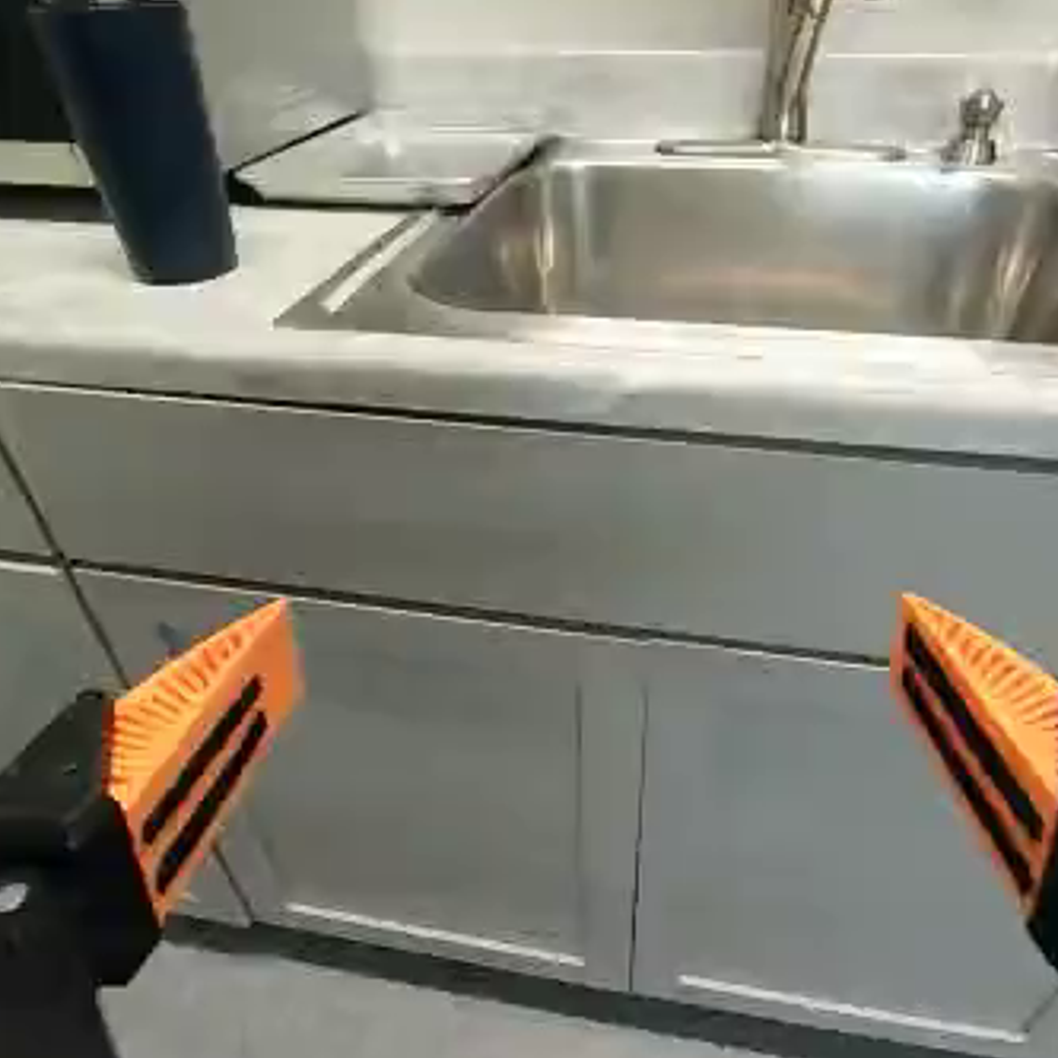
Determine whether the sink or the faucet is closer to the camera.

faucet

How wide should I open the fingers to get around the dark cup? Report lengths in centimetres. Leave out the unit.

8.1

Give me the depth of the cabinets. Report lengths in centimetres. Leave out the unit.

65.1

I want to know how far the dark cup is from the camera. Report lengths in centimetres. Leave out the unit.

46.5

